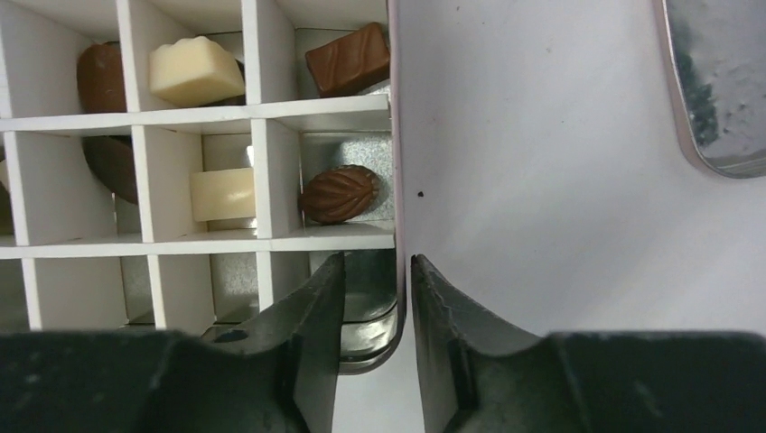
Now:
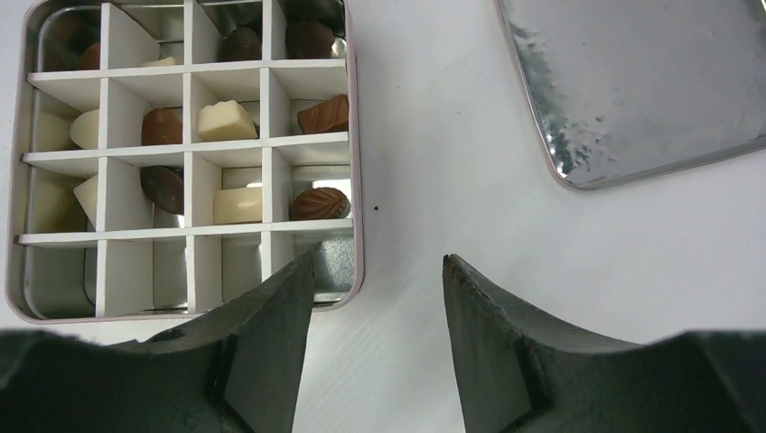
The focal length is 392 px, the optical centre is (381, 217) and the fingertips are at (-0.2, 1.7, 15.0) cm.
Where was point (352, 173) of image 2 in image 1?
[392, 146]
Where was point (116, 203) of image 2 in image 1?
[44, 200]
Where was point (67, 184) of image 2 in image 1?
out of view
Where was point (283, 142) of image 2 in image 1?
[282, 110]
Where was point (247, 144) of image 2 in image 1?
[227, 114]
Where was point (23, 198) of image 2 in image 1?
out of view
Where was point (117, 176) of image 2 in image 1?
[41, 159]
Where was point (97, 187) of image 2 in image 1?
[8, 179]
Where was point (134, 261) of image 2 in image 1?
[82, 284]
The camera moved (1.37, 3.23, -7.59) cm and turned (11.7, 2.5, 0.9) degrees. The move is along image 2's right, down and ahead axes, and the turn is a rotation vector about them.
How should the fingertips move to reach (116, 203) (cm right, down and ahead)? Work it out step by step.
Match in image 1: (44, 200)
Lens distortion: small
Corrected for the turn = (44, 200) rotated by (-11.7, -2.5, -0.9) degrees = (8, 287)
Shift in x = 8 - 116 = -108 px
Pixels from centre = 8 - 381 = -373 px
Depth = (focal length * move right - pixels from centre * move ahead) / shift = (392 * 1.37 - (-373) * (-7.59)) / (-108) = (537.04 - 2831.07) / (-108) = -2294.03 / (-108) = 21.2 cm
Right of the camera: about -14.5 cm
Down from the camera: about -0.8 cm
From the fingertips = (right, down, depth) - fingertips = (-14.5, -0.8, 21.2) - (-0.2, 1.7, 15.0) = (-14.3, -2.5, 6.2) cm
Between the fingers? no
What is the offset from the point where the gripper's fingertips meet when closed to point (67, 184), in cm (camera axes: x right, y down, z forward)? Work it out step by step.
Match in image 1: out of view, so can't triangulate
Estimated depth: about 23.1 cm
Right of the camera: about -18.7 cm
Down from the camera: about -2.0 cm
From the fingertips = (right, down, depth) - fingertips = (-18.7, -2.0, 23.1) - (-0.2, 1.7, 15.0) = (-18.5, -3.7, 8.1) cm
Between the fingers? no
